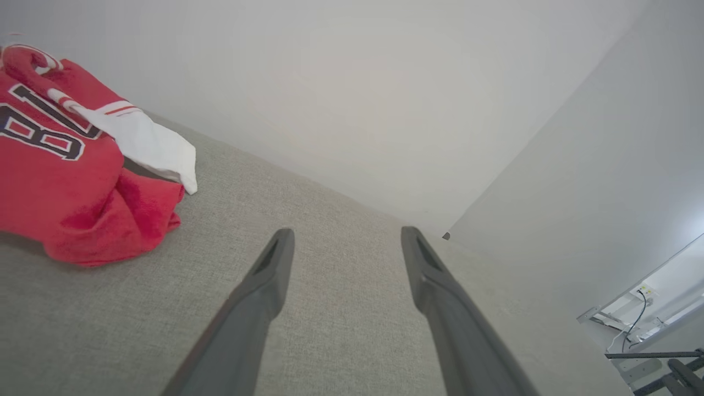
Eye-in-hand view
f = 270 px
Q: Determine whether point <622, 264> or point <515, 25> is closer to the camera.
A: point <515, 25>
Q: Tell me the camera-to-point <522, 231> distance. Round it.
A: 87 centimeters
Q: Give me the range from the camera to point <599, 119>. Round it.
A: 66 centimeters
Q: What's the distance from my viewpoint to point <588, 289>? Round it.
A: 108 centimeters
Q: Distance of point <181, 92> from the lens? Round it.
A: 54 centimeters
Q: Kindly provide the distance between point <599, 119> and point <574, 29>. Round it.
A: 27 centimeters
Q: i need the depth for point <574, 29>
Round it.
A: 53 centimeters
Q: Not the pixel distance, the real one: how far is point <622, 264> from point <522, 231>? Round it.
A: 54 centimeters
